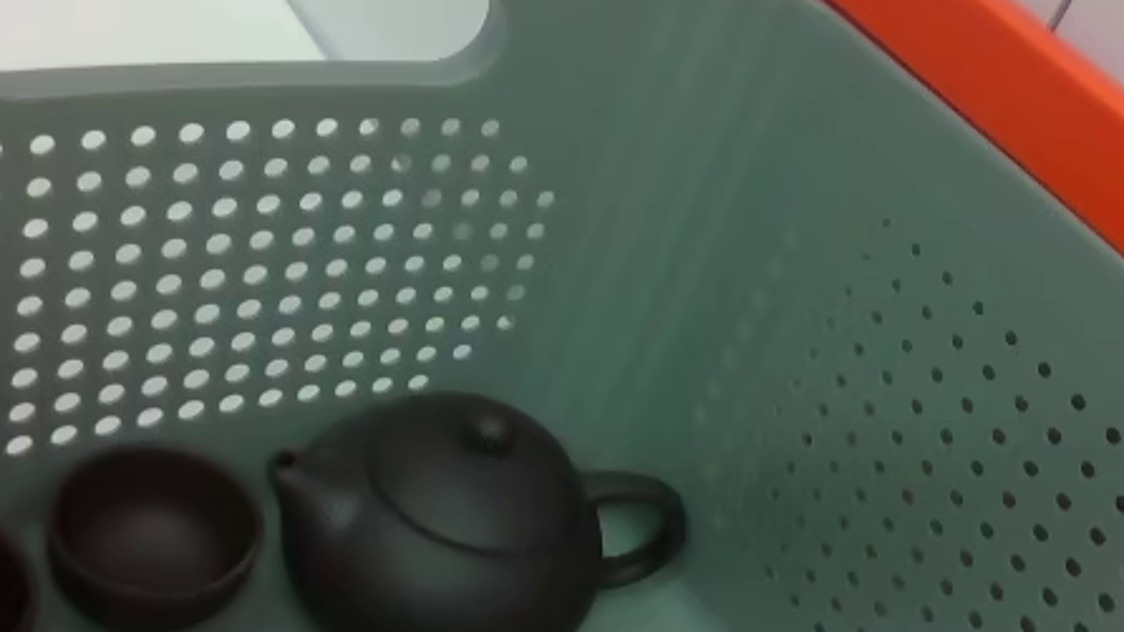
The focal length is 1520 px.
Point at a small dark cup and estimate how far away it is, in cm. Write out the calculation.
Position in the image: (154, 530)
Endpoints: (51, 521), (253, 562)
Size in pixels = sqrt((253 - 51)^2 + (562 - 521)^2) = 206 px
Real size ≈ 4.6 cm
Depth = focal length * real size / size in pixels = 1520 * 4.6 / 206 = 33.9 cm
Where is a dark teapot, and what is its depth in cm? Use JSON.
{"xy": [442, 527], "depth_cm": 35.3}
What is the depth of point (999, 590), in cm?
34.3
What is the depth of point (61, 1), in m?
0.541
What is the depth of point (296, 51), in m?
0.573
